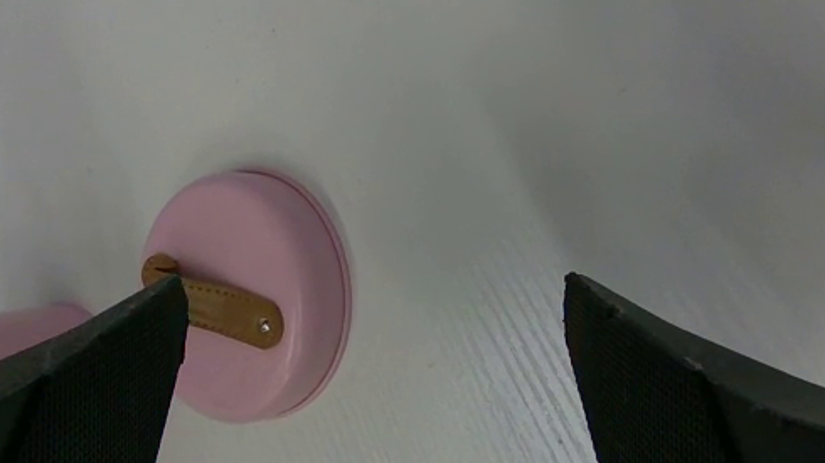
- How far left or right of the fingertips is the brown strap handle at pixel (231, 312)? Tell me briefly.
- Probably 55 millimeters to the left.
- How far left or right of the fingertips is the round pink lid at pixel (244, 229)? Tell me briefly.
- Probably 50 millimeters to the left.
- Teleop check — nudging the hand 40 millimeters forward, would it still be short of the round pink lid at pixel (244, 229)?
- Yes
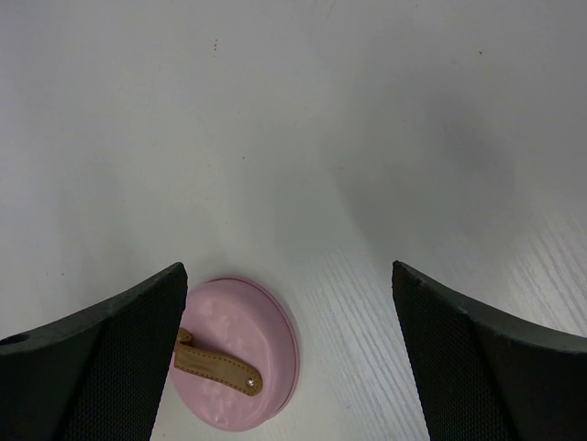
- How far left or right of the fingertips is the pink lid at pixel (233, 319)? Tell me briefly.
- Probably 37 millimeters to the left.
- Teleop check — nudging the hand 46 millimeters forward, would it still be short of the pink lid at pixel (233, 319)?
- No
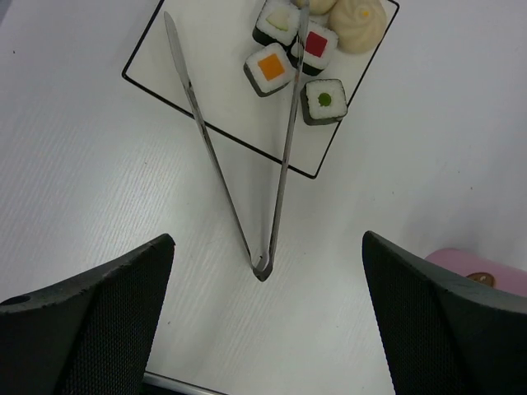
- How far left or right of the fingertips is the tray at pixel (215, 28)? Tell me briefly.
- Probably 52 millimeters to the left.
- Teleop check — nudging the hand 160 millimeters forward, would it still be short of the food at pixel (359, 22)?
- Yes
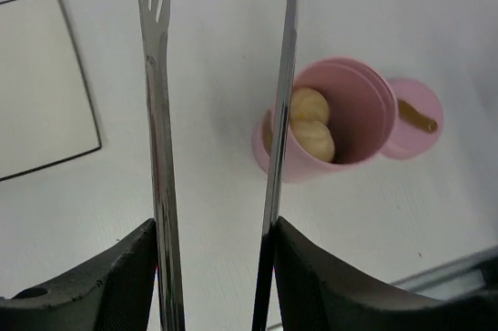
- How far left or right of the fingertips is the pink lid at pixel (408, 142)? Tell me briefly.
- Probably 253 millimeters to the right.
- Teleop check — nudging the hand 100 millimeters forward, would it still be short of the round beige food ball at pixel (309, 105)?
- Yes
